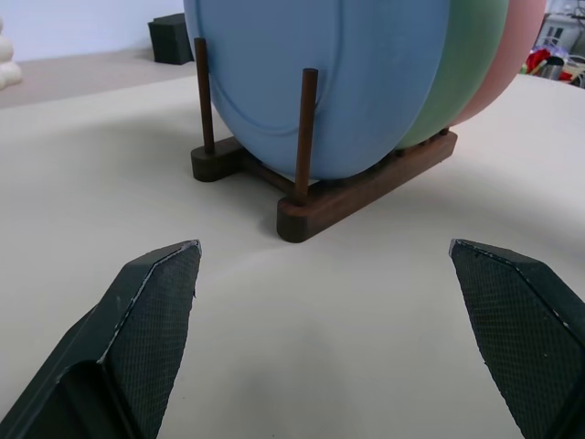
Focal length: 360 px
The spot at pixel (x=390, y=91) from the spot at pixel (x=6, y=96), distance? In cm, please. Reply in plain English.
~42.3 centimeters
how far is the spot at pixel (x=288, y=50) from the spot at pixel (x=286, y=145) in real life
In cm, please. Reply in plain English.
Around 5.1 centimeters.
camera to the spot at pixel (x=390, y=91) distance pls
In cm, please. Reply in plain English.
Looks like 16.2 centimeters.
Distance of the spot at pixel (x=320, y=341) from the lens? In cm, please. Reply in plain English.
About 15.4 centimeters from the camera.
How much distance lies between the spot at pixel (x=366, y=206) and the spot at pixel (x=326, y=134), point to point? In cm, please. Reply in plain English.
I'd say 7.6 centimeters.
